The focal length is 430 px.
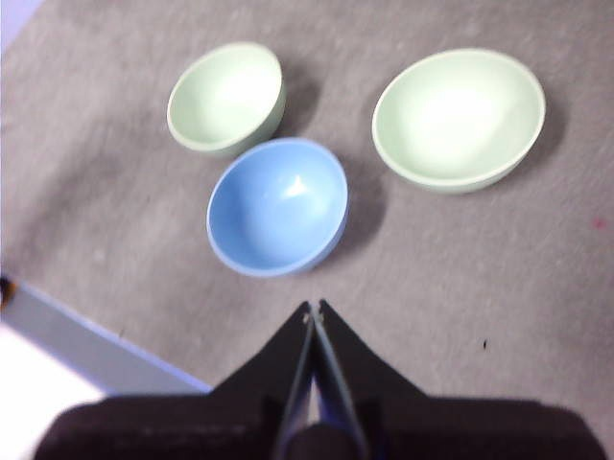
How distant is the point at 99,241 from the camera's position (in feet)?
1.686

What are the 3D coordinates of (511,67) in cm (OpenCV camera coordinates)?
(16.5, -13.5, 36.4)

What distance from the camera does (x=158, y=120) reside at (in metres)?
0.566

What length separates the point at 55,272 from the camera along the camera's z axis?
0.517 meters

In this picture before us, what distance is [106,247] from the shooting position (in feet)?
1.660

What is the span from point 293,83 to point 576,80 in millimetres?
293

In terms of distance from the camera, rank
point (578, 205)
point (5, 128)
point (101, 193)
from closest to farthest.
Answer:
point (578, 205), point (101, 193), point (5, 128)

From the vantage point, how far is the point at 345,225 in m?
0.423

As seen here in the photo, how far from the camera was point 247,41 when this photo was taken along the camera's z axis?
57.1cm

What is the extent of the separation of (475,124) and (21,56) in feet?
2.521

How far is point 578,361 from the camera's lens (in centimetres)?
31.5

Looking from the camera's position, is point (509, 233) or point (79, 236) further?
point (79, 236)

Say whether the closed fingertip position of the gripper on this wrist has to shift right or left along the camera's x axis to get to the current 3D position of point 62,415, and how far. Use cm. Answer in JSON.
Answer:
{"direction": "left", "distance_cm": 3.2}

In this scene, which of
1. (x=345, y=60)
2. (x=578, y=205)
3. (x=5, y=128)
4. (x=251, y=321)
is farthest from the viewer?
(x=5, y=128)

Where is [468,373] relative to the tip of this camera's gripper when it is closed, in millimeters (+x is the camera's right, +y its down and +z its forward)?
(119, 86, 201)

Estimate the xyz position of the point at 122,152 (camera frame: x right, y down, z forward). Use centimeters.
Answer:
(-24.9, -9.8, 56.4)

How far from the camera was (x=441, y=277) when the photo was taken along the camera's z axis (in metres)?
0.370

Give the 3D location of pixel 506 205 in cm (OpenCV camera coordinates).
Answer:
(16.6, -2.0, 37.7)

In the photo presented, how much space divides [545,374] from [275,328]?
0.222m

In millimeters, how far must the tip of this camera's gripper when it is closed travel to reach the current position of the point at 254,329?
289

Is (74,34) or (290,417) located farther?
(74,34)

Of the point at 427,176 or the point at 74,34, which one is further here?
the point at 74,34

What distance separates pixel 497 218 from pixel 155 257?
0.351 metres

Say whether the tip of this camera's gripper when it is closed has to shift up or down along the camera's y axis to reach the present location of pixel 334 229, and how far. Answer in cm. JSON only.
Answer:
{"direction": "up", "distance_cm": 2.5}

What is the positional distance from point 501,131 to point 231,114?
30.1 cm

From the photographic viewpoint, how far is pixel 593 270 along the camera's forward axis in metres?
0.334

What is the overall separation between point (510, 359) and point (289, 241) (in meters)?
0.219
